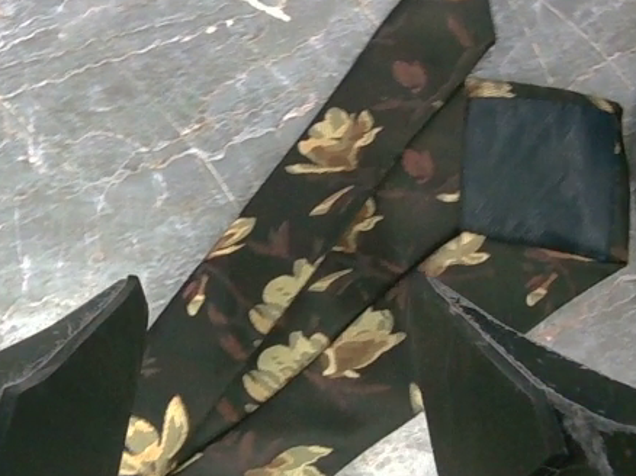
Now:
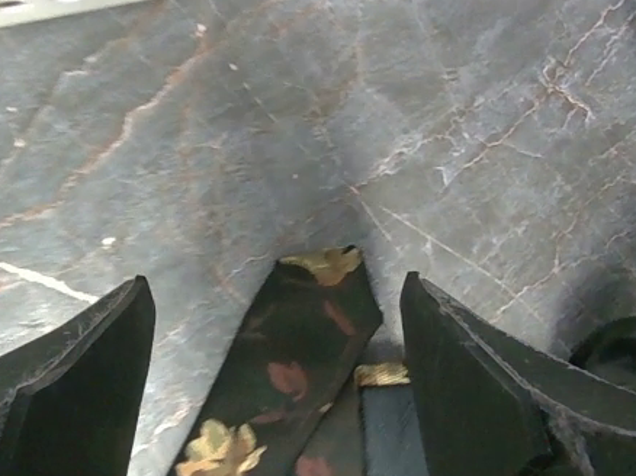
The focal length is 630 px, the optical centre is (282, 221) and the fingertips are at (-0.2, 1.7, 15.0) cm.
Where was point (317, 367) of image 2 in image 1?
[435, 68]
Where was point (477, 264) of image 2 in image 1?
[577, 27]
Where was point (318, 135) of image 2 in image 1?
out of view
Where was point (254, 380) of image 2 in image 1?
[379, 75]
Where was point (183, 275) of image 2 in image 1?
out of view
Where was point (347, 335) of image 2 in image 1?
[465, 47]
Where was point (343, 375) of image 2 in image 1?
[456, 80]
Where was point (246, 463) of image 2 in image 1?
[362, 140]
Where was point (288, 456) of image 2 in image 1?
[400, 139]
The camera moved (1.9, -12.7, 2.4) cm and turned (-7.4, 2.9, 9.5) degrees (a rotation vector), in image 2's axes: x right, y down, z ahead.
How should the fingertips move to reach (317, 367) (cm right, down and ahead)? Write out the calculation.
Same point in image 1: (435, 68)
Lens distortion: small
With the camera's turn undone = (435, 68) rotated by (7.4, -2.9, -9.5) degrees = (373, -41)
Disparity in y = -41 − 367 = -408 px
Pixels from centre = -41 − 221 = -262 px
Depth = (focal length × move down − pixels from centre × move ahead) / disparity = (630 × (-12.7) − (-262) × 2.4) / (-408) = (-8001 − (-628.8)) / (-408) = -7372.2 / (-408) = 18.1 cm
Right of the camera = (x − centre x) × depth / focal length = (317 − 282) × 18.1 / 630 = 1.0 cm
Down from the camera = (y − centre y) × depth / focal length = (367 − 221) × 18.1 / 630 = 4.2 cm
From the fingertips = (right, down, depth) − fingertips = (1.0, 4.2, 18.1) − (-0.2, 1.7, 15.0) = (1.2, 2.5, 3.1) cm
Would closing now pinch that exact spot? no
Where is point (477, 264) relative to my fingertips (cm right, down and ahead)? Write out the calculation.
Same point in image 1: (577, 27)
Lens distortion: small
With the camera's turn undone = (577, 27) rotated by (7.4, -2.9, -9.5) degrees = (510, -107)
Disparity in y = -107 − 264 = -371 px
Pixels from centre = -107 − 221 = -328 px
Depth = (focal length × move down − pixels from centre × move ahead) / disparity = (630 × (-12.7) − (-328) × 2.4) / (-371) = (-8001 − (-787.2)) / (-371) = -7213.8 / (-371) = 19.4 cm
Right of the camera = (x − centre x) × depth / focal length = (477 − 282) × 19.4 / 630 = 6.0 cm
Down from the camera = (y − centre y) × depth / focal length = (264 − 221) × 19.4 / 630 = 1.3 cm
From the fingertips = (right, down, depth) − fingertips = (6.0, 1.3, 19.4) − (-0.2, 1.7, 15.0) = (6.2, -0.4, 4.4) cm
Would closing now pinch that exact spot? no
